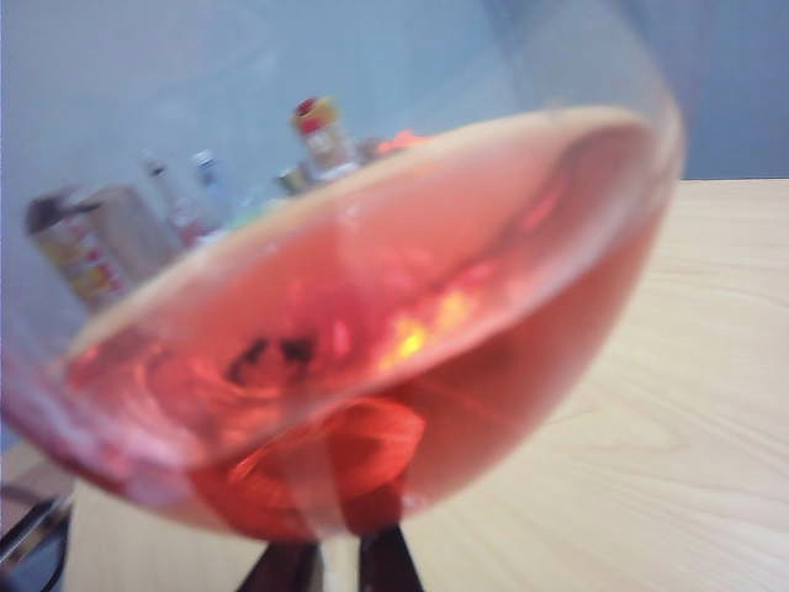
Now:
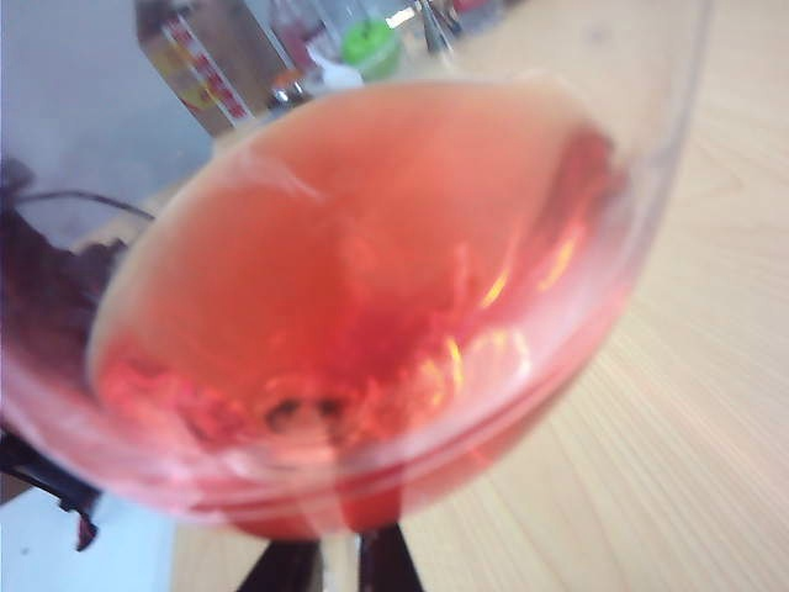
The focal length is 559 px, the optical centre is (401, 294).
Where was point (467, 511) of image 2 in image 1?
out of view
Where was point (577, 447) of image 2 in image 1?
out of view
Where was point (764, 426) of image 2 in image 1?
out of view
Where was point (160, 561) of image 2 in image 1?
out of view
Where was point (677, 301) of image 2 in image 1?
[563, 521]
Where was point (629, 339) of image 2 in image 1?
[526, 562]
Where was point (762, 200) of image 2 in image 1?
[616, 424]
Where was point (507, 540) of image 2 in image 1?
out of view
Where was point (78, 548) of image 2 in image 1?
out of view
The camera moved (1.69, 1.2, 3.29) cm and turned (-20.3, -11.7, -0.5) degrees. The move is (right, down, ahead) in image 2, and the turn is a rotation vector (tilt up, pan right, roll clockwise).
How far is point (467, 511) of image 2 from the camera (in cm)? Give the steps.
Match in image 1: out of view, so can't triangulate
Depth ≈ 28.5 cm
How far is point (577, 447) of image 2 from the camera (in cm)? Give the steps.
Match in image 1: out of view, so can't triangulate
Depth ≈ 28.0 cm
